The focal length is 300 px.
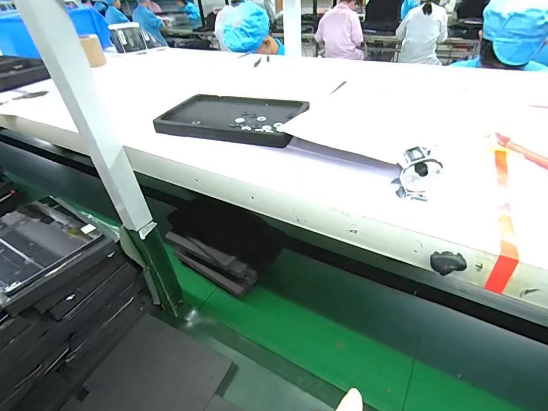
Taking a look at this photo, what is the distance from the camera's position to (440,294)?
0.804 metres

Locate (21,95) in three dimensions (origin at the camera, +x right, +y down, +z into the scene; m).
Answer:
(-0.664, -0.289, 0.795)

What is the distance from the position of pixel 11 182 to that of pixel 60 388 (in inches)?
38.00

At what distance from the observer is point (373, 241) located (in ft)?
1.125

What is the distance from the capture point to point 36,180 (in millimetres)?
1294

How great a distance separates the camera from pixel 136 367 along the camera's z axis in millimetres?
664

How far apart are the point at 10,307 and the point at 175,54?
1.023 m

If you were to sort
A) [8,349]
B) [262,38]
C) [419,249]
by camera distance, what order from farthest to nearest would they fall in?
[262,38] → [8,349] → [419,249]

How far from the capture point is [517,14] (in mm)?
909

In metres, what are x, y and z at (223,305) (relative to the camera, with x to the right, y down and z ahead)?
(-0.135, 0.269, 0.812)

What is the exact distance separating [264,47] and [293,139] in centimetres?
110.4

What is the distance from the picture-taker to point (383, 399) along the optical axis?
0.609m

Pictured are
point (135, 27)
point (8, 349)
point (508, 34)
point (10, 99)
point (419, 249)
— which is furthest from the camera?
point (135, 27)

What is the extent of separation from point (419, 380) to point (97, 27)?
5.287ft

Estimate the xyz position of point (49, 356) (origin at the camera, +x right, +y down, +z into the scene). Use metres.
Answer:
(-0.419, 0.282, 0.565)

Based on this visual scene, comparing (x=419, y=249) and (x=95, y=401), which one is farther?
(x=95, y=401)

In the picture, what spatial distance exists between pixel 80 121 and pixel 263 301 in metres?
0.590

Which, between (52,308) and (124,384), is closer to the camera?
(52,308)

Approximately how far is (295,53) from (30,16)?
75.1cm

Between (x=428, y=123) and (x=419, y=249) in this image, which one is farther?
(x=428, y=123)

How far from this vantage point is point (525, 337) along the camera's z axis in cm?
72.8

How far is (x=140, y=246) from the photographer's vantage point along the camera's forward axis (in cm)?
60.2

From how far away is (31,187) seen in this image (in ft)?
4.254
